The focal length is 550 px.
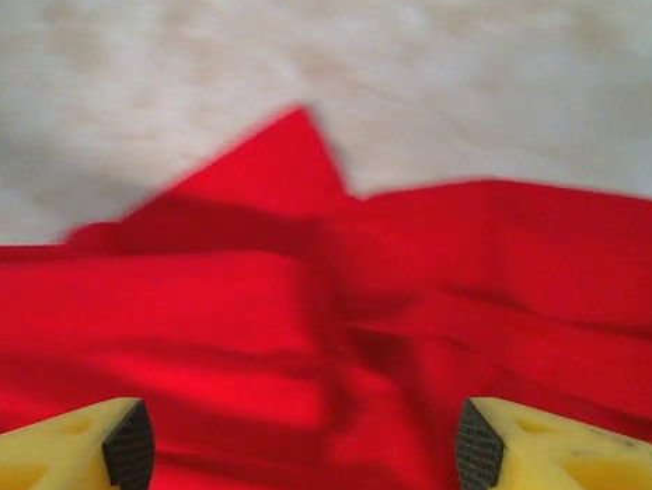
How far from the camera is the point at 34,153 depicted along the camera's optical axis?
41.0 cm

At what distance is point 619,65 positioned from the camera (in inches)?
11.47

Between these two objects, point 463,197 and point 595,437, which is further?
point 463,197

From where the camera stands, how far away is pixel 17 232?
39.4cm

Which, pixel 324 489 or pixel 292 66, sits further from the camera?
pixel 292 66

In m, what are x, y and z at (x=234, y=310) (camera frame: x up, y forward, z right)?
(-0.031, 0.261, -0.043)

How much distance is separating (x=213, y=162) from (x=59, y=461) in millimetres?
295

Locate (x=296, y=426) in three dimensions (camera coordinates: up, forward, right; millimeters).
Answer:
(-78, 243, -13)

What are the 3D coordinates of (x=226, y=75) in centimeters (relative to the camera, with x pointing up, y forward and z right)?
(11.6, 37.1, -6.8)

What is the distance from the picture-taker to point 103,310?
26.2cm

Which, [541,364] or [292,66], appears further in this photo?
[292,66]

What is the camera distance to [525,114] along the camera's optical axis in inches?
11.82

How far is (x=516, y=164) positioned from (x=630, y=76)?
0.074m

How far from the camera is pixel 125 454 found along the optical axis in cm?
8.3

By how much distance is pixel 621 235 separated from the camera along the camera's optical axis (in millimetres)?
264

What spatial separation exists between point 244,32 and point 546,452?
0.359m

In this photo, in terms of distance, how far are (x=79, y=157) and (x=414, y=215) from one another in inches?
9.90

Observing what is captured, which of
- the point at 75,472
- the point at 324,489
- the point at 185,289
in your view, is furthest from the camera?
the point at 185,289

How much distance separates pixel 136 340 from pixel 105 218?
5.60 inches

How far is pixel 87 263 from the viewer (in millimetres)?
267

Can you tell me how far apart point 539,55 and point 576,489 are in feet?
0.948

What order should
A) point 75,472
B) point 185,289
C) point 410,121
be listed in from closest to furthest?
1. point 75,472
2. point 185,289
3. point 410,121

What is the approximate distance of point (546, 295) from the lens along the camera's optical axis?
0.878 ft
